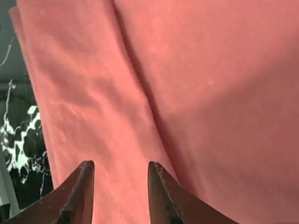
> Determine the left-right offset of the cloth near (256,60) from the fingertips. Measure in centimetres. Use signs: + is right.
5.4
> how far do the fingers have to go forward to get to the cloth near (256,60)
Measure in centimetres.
2.2
